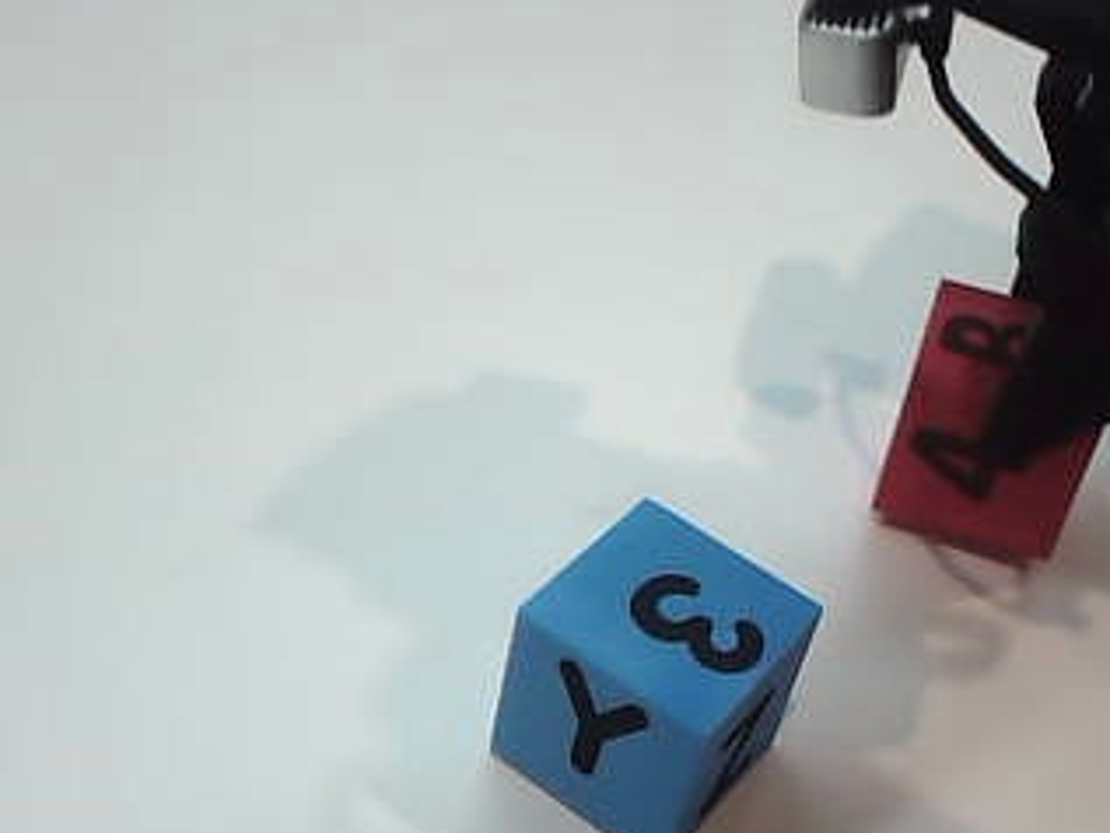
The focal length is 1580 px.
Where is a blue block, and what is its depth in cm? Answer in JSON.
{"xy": [656, 656], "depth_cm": 33.5}
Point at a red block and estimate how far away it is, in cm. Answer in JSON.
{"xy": [947, 491], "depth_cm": 44.3}
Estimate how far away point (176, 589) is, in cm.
39.5
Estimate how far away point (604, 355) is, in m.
0.494
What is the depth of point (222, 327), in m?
0.473
